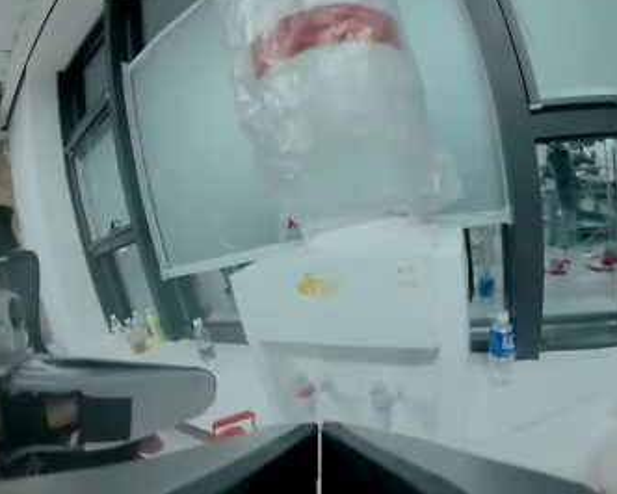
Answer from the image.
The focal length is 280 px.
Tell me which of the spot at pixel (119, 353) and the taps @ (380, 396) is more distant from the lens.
The spot at pixel (119, 353)

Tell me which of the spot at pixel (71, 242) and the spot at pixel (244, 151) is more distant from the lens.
The spot at pixel (71, 242)

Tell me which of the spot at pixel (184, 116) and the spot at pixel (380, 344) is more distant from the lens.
The spot at pixel (184, 116)

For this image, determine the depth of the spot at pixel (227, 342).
About 1.285 metres

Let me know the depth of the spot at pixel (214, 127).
About 1.126 metres

